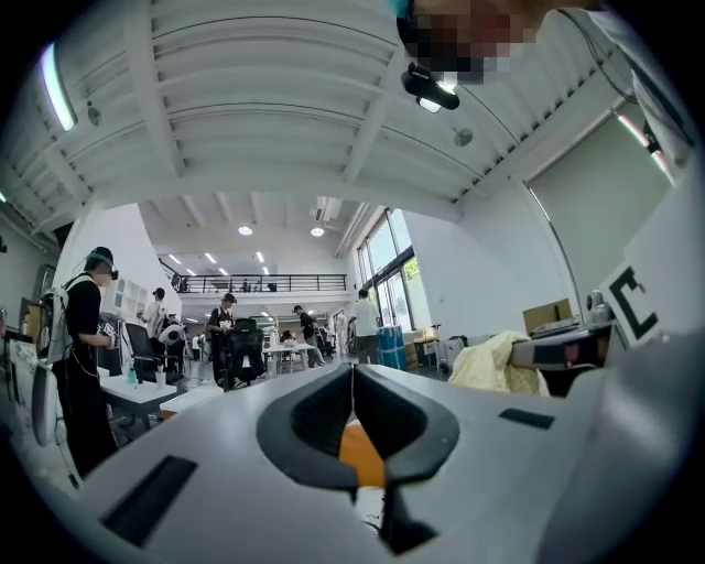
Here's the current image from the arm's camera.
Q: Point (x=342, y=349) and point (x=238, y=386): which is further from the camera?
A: The more distant is point (x=342, y=349).
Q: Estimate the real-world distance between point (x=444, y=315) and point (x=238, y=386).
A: It comes to 3.76m.
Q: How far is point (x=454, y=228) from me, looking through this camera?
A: Somewhere near 2.62m.
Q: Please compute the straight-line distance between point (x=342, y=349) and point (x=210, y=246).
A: 7.13m
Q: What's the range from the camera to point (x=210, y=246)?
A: Point (x=210, y=246) sits about 5.37m away.
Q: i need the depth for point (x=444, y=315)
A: It's about 2.93m away.
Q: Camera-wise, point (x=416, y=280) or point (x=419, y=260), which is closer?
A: Point (x=419, y=260) sits closer.
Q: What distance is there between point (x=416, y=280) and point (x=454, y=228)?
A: Roughly 1.77m.
